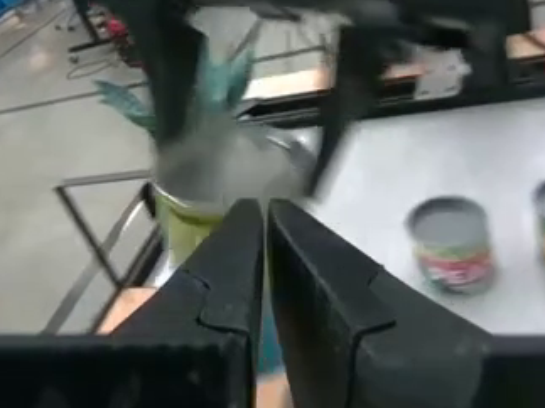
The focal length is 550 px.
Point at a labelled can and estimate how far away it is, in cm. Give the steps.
Position in the image: (447, 220)
Edges: (443, 198), (457, 292)
Span in pixels = sqrt((457 - 443)^2 + (292 - 198)^2) = 95 px
Physical span: about 7.6 cm
Depth = focal length * physical span / span in pixels = 550 * 7.6 / 95 = 44.0 cm
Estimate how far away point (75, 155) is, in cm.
326.0
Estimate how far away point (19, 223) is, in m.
2.809
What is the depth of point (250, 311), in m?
0.063
